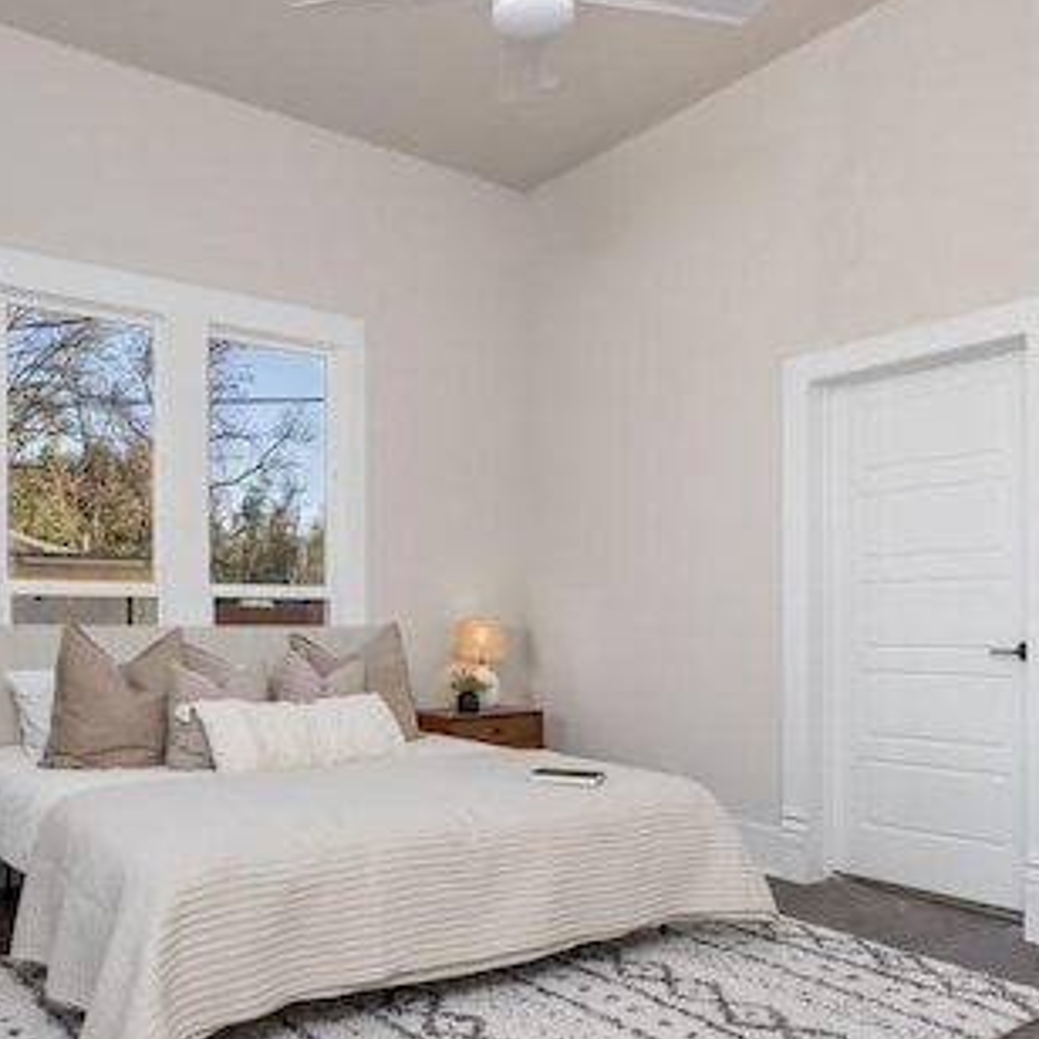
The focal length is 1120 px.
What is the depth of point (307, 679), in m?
4.195
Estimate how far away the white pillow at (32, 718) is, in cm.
399.6
